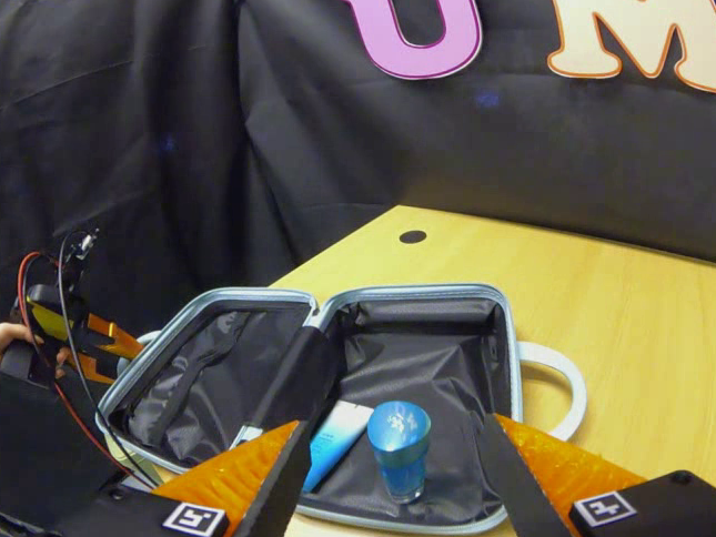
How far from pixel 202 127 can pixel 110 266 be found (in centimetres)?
46.5

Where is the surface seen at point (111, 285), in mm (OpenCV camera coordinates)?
(-595, 43, 710)

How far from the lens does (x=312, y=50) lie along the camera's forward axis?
0.736m

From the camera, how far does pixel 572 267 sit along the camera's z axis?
1.715 ft

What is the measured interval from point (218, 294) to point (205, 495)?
45.8cm

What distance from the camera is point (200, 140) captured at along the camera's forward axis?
32.73 inches

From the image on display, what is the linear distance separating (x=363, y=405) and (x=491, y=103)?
23.98 inches

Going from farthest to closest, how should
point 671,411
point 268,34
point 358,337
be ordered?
point 268,34 → point 358,337 → point 671,411

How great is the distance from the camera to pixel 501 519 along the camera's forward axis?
17.6 cm

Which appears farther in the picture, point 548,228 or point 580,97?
point 548,228

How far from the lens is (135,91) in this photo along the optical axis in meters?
0.642

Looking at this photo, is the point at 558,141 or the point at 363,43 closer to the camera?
the point at 558,141

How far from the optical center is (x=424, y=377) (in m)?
0.375

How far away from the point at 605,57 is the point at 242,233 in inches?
39.65

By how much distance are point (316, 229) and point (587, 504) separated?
3.481 ft

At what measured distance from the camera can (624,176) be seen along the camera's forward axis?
1.574 ft

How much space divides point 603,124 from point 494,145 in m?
0.221

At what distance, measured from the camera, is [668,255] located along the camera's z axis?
477 millimetres

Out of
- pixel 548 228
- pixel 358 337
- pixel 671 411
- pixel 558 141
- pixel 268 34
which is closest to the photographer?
pixel 671 411

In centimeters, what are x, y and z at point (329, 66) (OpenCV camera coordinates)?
(-8.3, -55.7, 74.0)

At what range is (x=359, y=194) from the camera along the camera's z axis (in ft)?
3.056

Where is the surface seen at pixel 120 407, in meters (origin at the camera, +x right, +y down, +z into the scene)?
(-0.281, 0.178, 0.318)

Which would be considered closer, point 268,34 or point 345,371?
point 345,371
